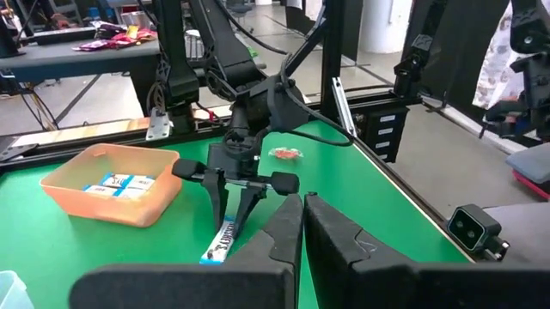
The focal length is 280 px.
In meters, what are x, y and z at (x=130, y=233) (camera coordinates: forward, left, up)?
(0.413, 0.220, -0.115)

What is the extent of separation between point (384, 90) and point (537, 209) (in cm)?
48.3

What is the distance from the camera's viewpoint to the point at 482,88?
208.7 cm

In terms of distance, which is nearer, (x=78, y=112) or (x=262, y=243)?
(x=262, y=243)

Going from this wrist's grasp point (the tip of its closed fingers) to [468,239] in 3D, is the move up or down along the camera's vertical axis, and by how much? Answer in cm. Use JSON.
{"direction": "down", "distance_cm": 8.8}

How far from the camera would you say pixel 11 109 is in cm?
296.7

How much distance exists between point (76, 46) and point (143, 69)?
9.47 inches

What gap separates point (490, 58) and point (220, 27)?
7.603ft

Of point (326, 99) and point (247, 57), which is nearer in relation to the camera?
point (247, 57)

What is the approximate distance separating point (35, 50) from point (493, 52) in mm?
2569

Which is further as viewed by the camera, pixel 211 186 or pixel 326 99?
pixel 326 99

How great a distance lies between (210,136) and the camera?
645 mm

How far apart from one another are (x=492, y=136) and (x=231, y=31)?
234.1 centimetres

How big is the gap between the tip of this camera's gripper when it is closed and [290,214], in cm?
2.4

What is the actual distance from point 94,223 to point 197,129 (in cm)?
29.9

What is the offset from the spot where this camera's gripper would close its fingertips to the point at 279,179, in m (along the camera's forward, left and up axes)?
(0.279, 0.007, -0.012)

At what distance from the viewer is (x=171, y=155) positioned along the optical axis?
18.79 inches

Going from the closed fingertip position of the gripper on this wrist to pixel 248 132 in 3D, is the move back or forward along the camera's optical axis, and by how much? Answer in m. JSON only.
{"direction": "forward", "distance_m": 0.281}

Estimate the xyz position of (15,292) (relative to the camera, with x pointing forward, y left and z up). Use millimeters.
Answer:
(281, 266, -137)

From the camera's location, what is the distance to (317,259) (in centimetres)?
8.2

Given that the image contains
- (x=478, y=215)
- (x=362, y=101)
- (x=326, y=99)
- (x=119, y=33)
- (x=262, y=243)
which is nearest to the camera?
(x=262, y=243)

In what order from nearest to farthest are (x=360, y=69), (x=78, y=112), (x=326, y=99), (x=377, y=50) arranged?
(x=326, y=99) < (x=78, y=112) < (x=360, y=69) < (x=377, y=50)

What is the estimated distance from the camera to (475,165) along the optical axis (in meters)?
1.84

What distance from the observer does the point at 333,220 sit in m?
0.08

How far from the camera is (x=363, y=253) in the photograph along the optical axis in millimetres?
62

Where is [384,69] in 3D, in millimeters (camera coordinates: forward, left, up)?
(3460, -1337, 1102)

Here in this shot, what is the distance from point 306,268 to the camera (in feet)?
1.17
